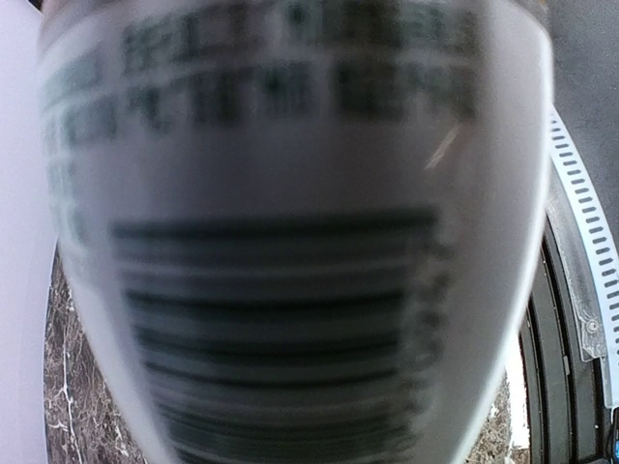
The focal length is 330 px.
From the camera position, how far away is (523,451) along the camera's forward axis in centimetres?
20.0

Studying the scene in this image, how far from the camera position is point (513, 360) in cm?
23.4

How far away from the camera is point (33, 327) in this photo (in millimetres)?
464

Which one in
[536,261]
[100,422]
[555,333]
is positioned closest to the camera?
[555,333]

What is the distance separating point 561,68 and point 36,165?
0.918 meters

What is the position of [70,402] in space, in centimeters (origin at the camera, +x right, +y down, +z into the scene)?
(-36.6, 26.8, 38.9)

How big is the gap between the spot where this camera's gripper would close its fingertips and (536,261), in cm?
27.0

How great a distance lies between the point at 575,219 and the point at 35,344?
0.826 meters

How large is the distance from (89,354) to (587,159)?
0.690 metres

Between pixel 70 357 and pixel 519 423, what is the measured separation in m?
0.599

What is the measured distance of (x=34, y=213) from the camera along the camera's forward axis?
0.514m

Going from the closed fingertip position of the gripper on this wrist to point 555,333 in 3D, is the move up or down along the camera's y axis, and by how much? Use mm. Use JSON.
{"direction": "down", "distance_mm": 36}

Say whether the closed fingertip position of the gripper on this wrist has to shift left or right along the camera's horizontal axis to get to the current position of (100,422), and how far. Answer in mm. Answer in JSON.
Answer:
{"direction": "left", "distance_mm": 288}

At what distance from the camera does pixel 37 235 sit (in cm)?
51.5

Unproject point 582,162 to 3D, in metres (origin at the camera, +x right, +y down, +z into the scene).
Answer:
(0.297, -0.074, 0.257)

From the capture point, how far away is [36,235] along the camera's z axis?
51.2cm

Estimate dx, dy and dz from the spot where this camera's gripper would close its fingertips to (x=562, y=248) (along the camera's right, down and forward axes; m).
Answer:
(0.243, -0.039, 0.153)

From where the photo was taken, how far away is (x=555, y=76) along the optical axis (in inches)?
11.64

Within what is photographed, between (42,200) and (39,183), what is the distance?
0.038 metres

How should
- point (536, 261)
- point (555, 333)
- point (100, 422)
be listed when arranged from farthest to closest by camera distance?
point (100, 422) > point (536, 261) > point (555, 333)

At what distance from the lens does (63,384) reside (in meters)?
0.406

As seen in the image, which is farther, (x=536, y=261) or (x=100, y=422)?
(x=100, y=422)

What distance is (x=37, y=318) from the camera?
478 millimetres

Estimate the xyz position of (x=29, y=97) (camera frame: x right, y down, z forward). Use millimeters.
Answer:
(-594, -297, 511)

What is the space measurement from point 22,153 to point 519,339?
2.769ft

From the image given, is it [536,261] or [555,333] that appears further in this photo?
[536,261]
